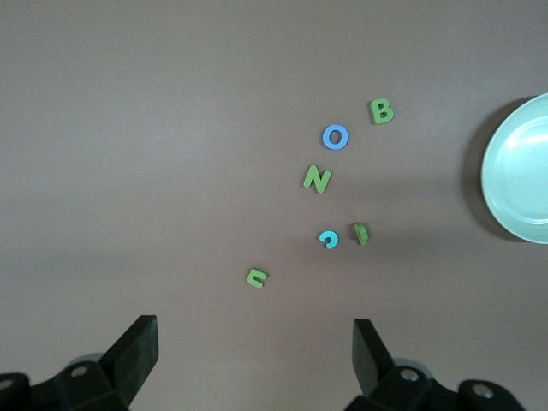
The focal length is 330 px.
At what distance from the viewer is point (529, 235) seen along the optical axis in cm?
44.6

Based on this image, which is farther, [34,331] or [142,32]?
[34,331]

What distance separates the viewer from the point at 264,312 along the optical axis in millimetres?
491

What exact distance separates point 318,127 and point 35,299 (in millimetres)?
485

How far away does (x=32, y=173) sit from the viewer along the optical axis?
46.2cm

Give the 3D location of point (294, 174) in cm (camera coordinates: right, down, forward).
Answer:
(2.5, -4.8, 45.8)

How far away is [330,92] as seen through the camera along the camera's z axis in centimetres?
44.0

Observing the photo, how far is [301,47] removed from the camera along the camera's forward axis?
43.2cm

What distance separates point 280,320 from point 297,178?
0.695 ft

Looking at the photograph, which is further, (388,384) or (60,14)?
(60,14)

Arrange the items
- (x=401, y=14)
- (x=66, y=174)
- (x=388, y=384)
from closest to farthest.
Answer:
1. (x=388, y=384)
2. (x=401, y=14)
3. (x=66, y=174)

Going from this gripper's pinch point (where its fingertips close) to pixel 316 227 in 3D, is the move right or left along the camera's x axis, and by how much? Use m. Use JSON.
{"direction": "right", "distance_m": 0.066}

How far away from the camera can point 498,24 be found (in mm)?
425

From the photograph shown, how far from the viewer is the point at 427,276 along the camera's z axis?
0.479 m

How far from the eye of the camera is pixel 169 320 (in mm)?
495

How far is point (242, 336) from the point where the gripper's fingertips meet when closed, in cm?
36.0

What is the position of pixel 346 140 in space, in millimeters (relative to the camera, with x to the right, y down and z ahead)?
(93, -91, 443)

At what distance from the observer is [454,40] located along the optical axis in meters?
0.428

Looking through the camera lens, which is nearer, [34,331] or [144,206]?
[144,206]

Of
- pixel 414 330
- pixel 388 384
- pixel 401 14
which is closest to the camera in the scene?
pixel 388 384

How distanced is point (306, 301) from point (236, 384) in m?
0.174

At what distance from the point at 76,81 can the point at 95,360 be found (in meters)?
0.447

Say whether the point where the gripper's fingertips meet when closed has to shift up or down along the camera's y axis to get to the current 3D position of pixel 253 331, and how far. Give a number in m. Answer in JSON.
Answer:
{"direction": "down", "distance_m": 0.121}

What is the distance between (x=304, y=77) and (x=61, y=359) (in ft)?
1.813

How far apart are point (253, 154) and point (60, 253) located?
1.041 feet

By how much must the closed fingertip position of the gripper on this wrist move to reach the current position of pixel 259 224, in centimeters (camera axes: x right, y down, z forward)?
(-1.5, -4.0, 30.5)

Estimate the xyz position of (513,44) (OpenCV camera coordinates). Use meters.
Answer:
(0.307, -0.213, 0.428)
